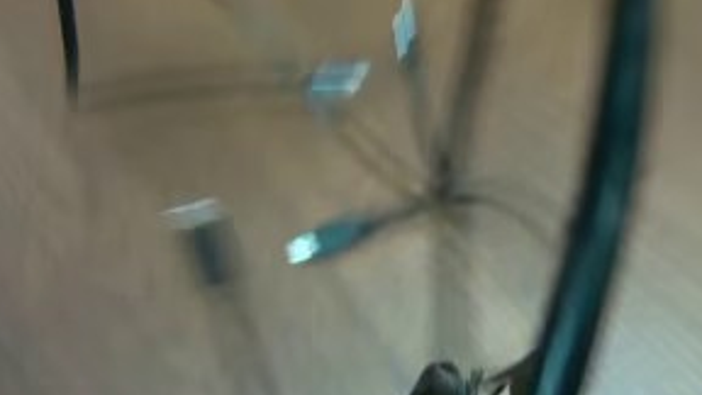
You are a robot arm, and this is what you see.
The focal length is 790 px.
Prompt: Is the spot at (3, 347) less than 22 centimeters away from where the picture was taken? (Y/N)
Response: N

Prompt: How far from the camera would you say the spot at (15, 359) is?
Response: 49.2 centimeters

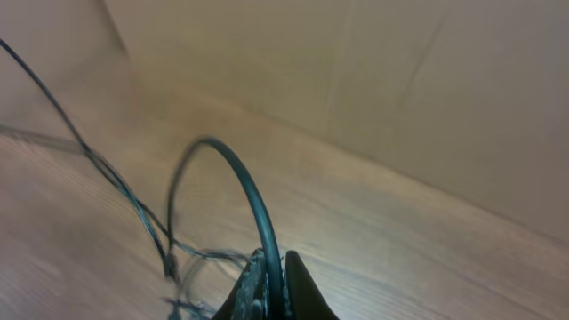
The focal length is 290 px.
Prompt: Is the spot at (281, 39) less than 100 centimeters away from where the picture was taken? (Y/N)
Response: Y

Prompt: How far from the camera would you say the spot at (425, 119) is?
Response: 55.0 centimeters

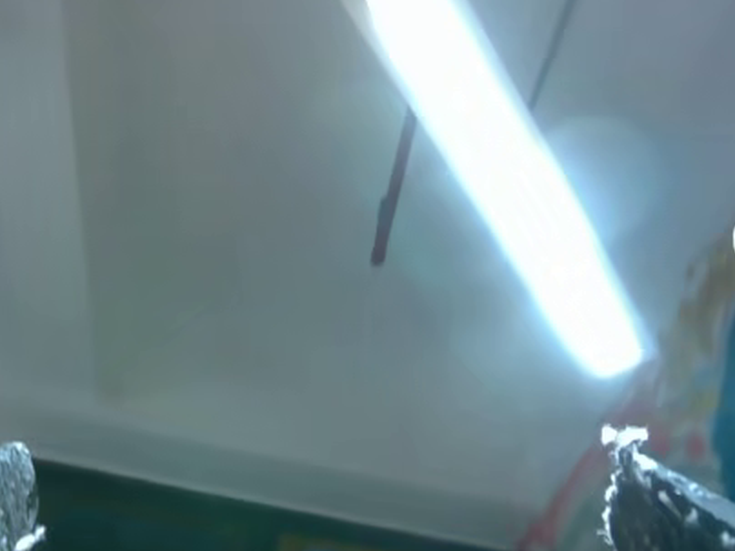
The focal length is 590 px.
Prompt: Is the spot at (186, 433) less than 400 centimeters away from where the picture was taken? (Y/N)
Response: Y

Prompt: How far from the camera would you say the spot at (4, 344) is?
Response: 194.6 centimeters

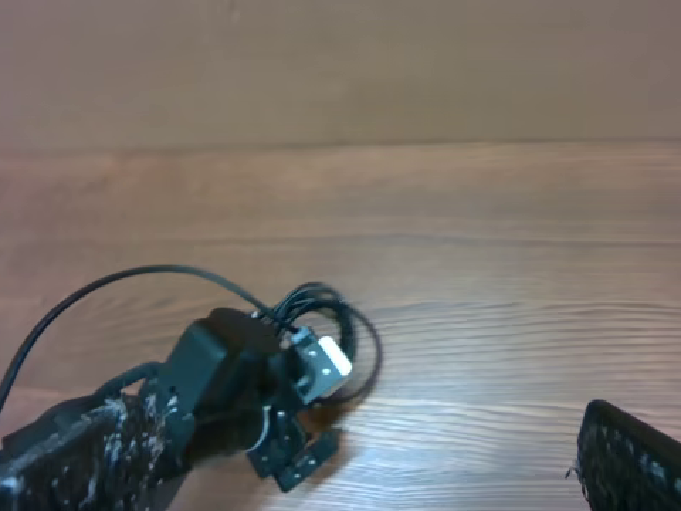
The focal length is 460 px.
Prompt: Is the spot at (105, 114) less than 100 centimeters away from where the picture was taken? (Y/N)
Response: Y

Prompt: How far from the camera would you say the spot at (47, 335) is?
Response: 63.6 centimeters

